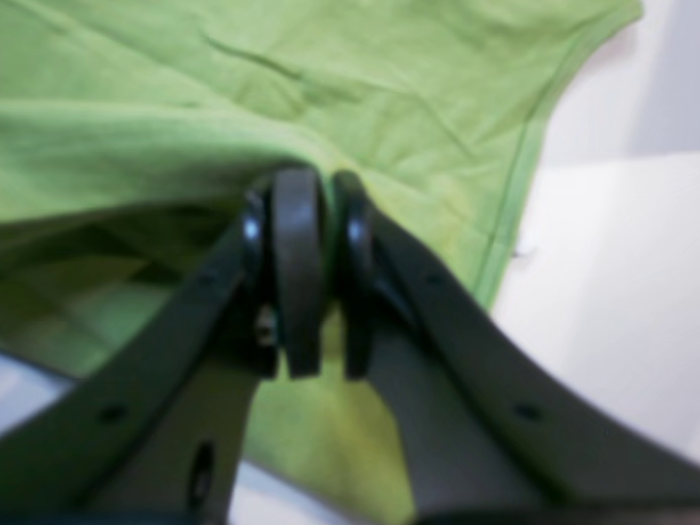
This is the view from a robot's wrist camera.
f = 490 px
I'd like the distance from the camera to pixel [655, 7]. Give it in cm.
approx. 23.9 cm
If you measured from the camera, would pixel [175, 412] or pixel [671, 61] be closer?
pixel [175, 412]
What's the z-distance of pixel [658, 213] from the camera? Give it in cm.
approx. 23.8 cm
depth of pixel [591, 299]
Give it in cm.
approx. 22.4 cm
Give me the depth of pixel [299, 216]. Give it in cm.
approx. 9.1 cm
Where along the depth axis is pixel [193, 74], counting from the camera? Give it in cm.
approx. 16.8 cm
